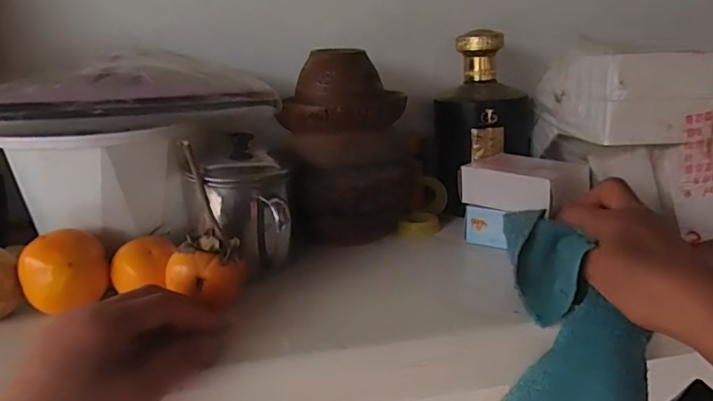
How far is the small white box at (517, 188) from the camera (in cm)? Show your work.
Opposite edges: (458, 172), (588, 190)
True size ≈ 11.7 cm
Apparent size = √((588 - 458)² + (190 - 172)²) = 131 px
Focal length ≈ 530 px
Distance = focal length · true size / apparent size = 530 · 11.7 / 131 = 47.3 cm
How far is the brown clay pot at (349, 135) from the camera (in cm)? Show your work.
Opposite edges: (346, 48), (346, 246)
True size ≈ 18.8 cm
Apparent size = 246 - 48 = 198 px
Distance = focal length · true size / apparent size = 530 · 18.8 / 198 = 50.3 cm
